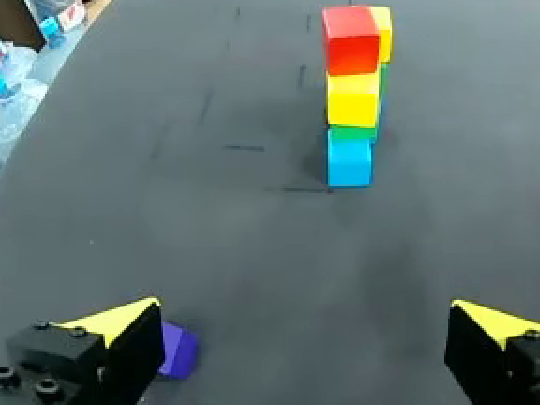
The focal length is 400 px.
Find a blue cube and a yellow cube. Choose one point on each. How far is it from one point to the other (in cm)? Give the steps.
Blue cube: pixel (349, 154), depth ≈ 27.2 cm
Yellow cube: pixel (353, 96), depth ≈ 23.0 cm
Offset in the image plane ≈ 3.4 cm
Depth offset = 27.2 - 23.0 = 4.2 cm
Distance = √(offset in the image plane² + depth offset²) = √(3.4² + 4.2²) = 5.4 cm
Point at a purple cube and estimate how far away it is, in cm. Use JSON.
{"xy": [179, 340], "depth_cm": 20.4}
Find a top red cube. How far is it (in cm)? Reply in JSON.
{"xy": [349, 27], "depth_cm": 21.5}
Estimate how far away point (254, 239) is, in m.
0.272
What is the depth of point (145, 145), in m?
0.329
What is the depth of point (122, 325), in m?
0.085
